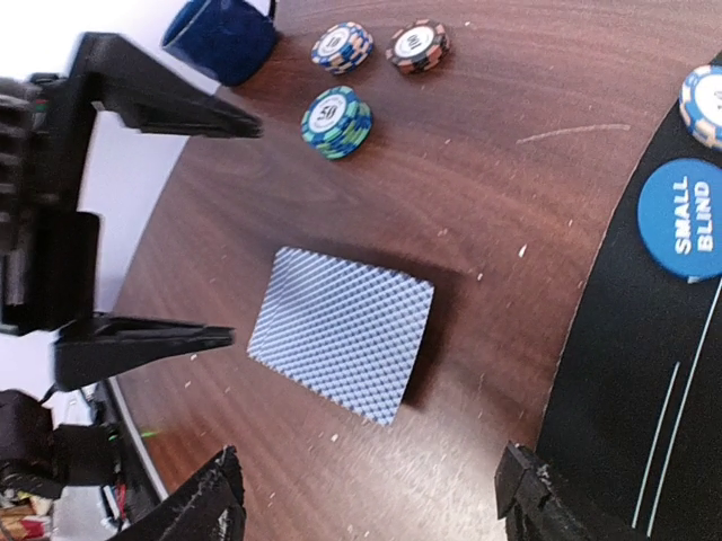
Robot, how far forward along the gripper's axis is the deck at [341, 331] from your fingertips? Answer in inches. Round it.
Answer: 3in
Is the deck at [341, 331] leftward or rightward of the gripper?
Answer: left
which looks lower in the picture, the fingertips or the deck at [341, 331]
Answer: the fingertips
